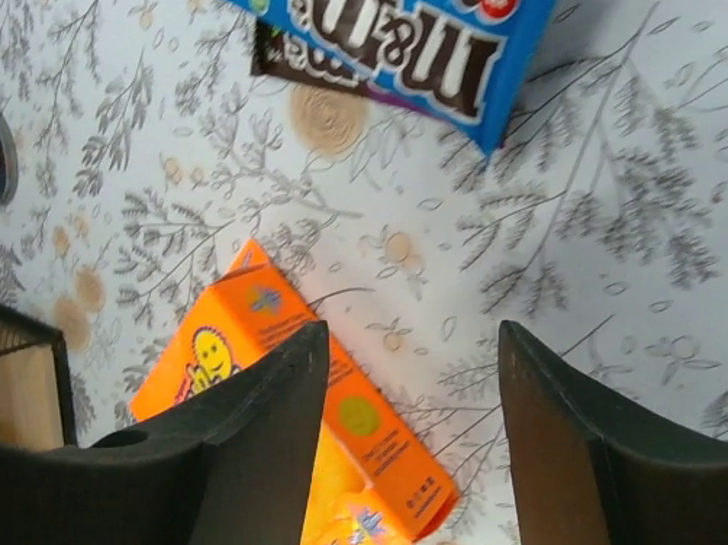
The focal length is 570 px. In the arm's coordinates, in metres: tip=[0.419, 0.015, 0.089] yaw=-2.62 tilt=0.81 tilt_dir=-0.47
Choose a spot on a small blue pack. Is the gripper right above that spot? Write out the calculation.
Small blue pack: pixel (437, 13)
Spot straight below the gripper: (515, 276)
Gap right in the picture ≈ -0.013 m
Gap up in the picture ≈ 0.087 m
Picture right, in the arm's axes = (cos(yaw), sin(yaw)) = (cos(-2.62), sin(-2.62)) = (-0.867, -0.498)
Picture up, in the arm's axes = (-sin(yaw), cos(yaw)) = (0.498, -0.867)
Move = gap right × picture right + gap up × picture up = -0.013 × (-0.867, -0.498) + 0.087 × (0.498, -0.867) = (0.055, -0.069) m
New position = tip + move = (0.419, 0.015) + (0.055, -0.069) = (0.474, -0.054) m
Length of the move = √(0.055² + (-0.069)²) = 0.088 m
Lined up (within 0.02 m)? 0.088 ≥ 0.02, so no
